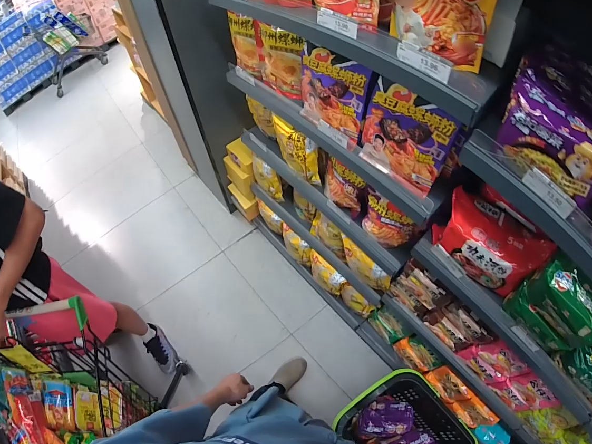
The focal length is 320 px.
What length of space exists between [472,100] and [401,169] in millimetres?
286

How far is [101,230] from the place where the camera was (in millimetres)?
1924

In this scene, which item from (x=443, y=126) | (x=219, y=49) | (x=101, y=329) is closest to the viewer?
(x=443, y=126)

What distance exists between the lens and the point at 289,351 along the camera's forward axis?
1.51m

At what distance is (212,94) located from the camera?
1.23 metres

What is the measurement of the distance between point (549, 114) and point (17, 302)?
120.1cm

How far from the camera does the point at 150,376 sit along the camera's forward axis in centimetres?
143.4

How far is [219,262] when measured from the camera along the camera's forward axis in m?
1.76

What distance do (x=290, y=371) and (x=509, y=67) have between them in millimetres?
1435

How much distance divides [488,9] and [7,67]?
4880mm

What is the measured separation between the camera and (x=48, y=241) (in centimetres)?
183.6

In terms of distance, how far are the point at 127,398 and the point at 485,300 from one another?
41.18 inches

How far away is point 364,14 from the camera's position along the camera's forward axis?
0.51 meters

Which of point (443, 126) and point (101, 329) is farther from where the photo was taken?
point (101, 329)

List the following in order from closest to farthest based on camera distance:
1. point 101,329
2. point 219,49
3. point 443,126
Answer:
point 443,126 < point 101,329 < point 219,49

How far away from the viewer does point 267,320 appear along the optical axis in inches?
63.42

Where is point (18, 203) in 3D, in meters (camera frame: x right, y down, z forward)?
(-0.586, -0.021, 0.500)

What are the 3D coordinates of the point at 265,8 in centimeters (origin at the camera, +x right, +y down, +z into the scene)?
(-5.9, -50.3, 64.3)

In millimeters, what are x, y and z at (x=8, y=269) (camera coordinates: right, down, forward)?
(-627, 130, 501)

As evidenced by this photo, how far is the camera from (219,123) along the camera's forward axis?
1372mm

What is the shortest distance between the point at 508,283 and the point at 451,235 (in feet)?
0.64
